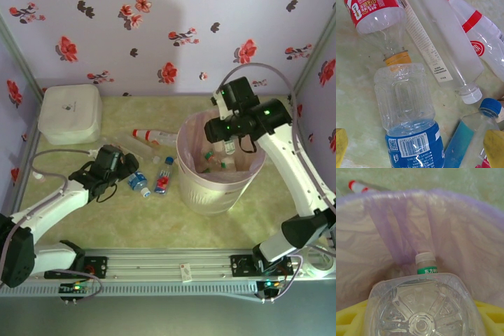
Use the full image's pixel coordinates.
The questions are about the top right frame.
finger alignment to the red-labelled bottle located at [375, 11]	4 cm to the left and 6 cm up.
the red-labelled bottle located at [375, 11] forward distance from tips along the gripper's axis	9 cm.
